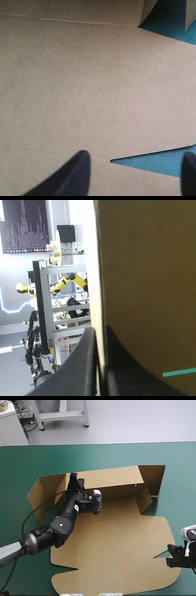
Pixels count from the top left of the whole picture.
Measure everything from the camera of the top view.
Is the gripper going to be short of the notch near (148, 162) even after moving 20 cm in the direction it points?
no
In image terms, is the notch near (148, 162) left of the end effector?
no
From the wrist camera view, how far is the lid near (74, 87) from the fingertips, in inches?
7.8
